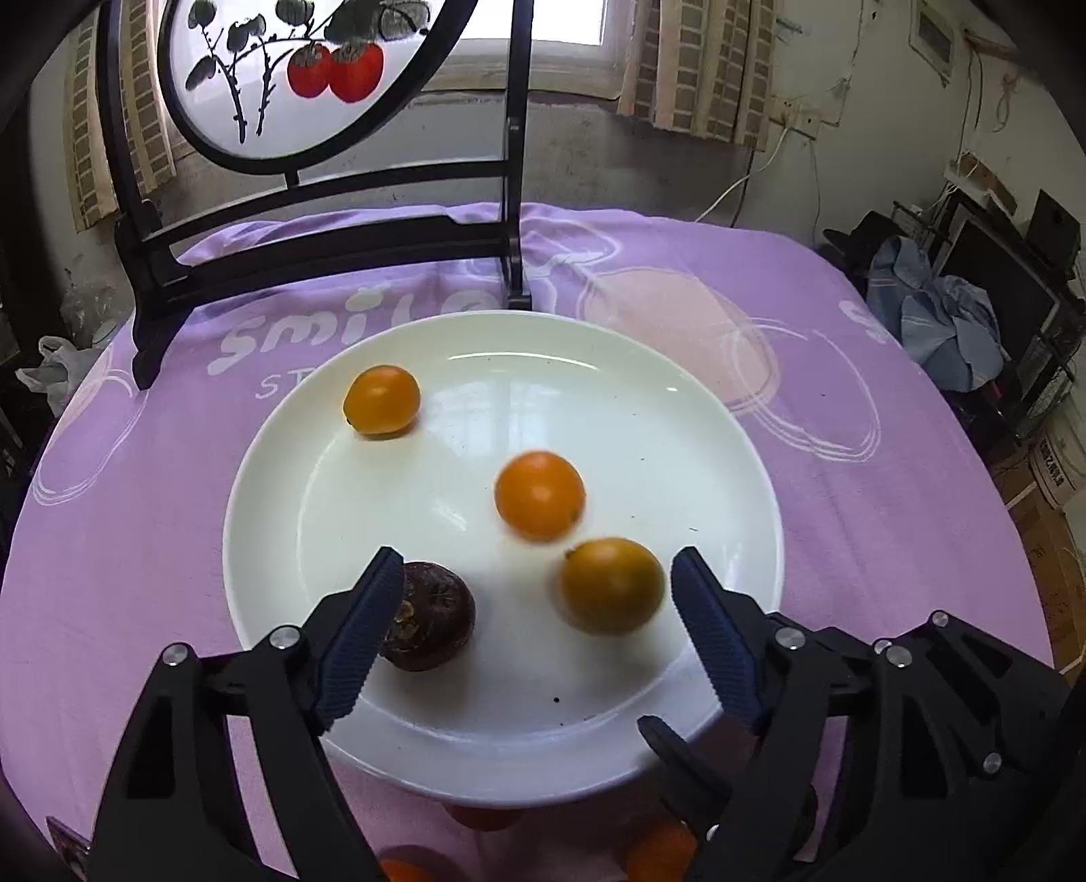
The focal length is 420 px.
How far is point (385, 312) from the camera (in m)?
0.29
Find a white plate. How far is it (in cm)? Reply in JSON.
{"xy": [529, 718], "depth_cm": 13.6}
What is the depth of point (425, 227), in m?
0.29
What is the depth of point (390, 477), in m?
0.20
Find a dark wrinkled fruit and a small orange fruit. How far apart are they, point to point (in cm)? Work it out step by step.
Dark wrinkled fruit: at (435, 617), depth ≈ 13.9 cm
Small orange fruit: at (537, 491), depth ≈ 17.1 cm
Difference in the image plane ≈ 5.7 cm
Depth difference = 17.1 − 13.9 = 3.2 cm
Total distance = √(difference in the image plane² + depth difference²) = √(5.7² + 3.2²) = 6.5 cm
